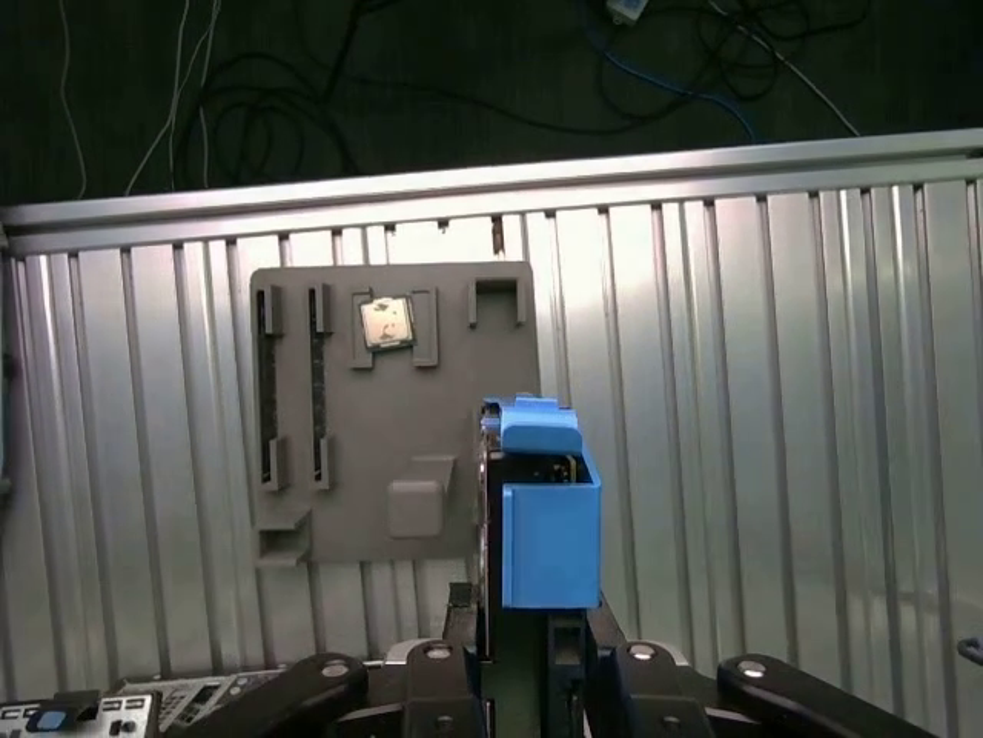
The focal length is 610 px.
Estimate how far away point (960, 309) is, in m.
0.455
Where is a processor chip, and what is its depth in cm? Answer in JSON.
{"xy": [387, 315], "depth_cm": 43.3}
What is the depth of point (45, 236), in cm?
44.8
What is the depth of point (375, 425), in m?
0.447
